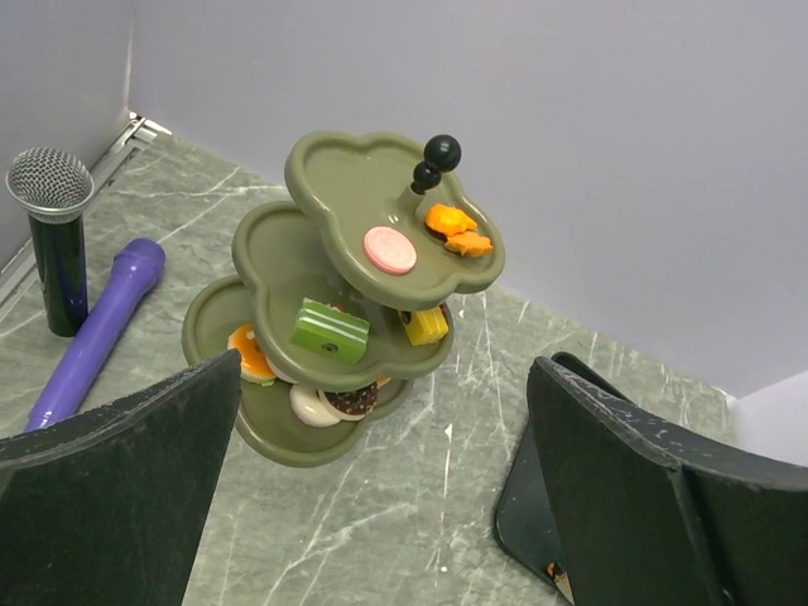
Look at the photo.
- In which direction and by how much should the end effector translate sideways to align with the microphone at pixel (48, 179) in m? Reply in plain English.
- 0.244 m left to line up with the microphone at pixel (48, 179).
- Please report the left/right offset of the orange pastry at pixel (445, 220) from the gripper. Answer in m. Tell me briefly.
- Approximately 0.039 m right.
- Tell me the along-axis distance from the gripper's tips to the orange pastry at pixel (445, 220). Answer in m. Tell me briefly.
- 0.244 m in the pointing direction.
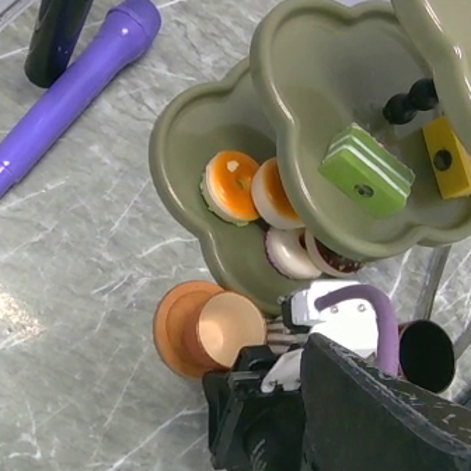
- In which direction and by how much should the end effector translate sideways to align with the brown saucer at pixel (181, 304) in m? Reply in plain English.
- 0.020 m right to line up with the brown saucer at pixel (181, 304).
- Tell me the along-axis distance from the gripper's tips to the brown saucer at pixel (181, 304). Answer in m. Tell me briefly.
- 0.216 m in the pointing direction.
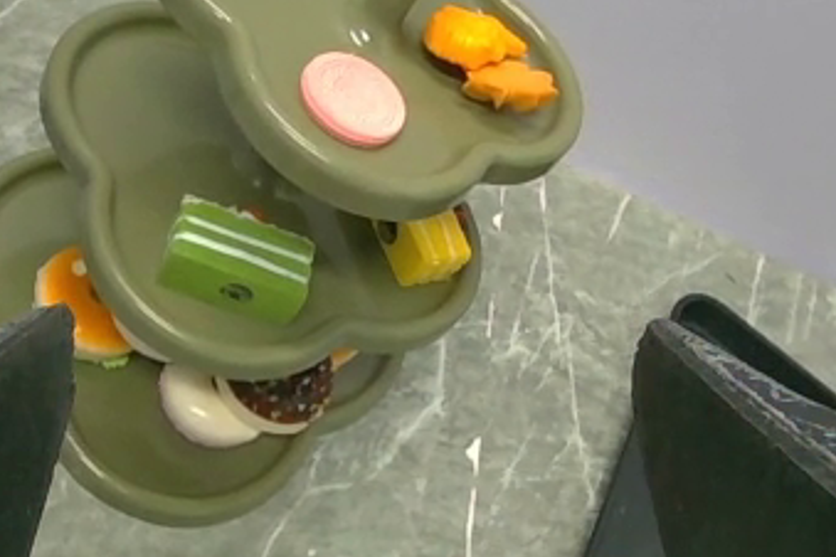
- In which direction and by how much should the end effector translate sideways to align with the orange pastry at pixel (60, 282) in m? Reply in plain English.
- 0.177 m left to line up with the orange pastry at pixel (60, 282).
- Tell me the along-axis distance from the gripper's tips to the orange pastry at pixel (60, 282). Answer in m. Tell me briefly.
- 0.227 m in the pointing direction.
